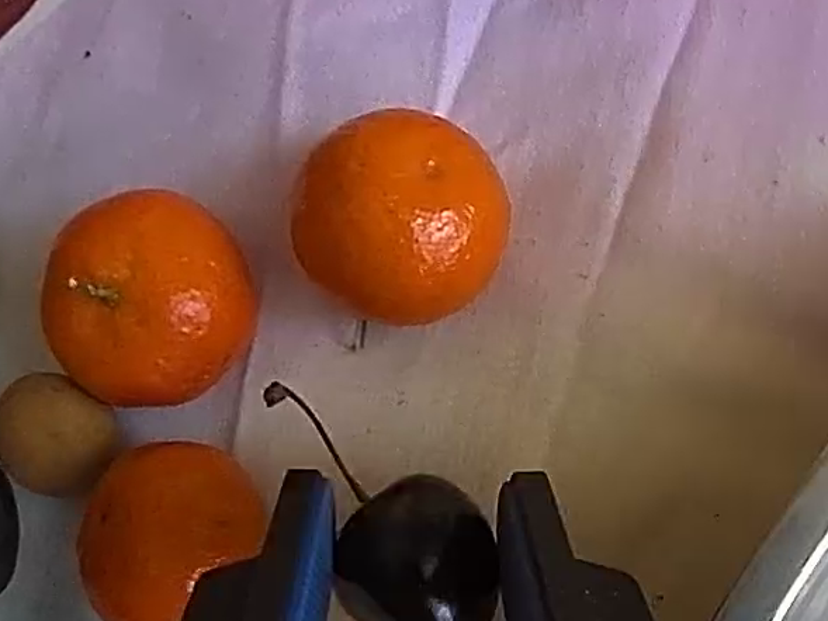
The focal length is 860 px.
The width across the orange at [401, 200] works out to 3.6 cm.
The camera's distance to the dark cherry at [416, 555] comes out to 11.7 cm.
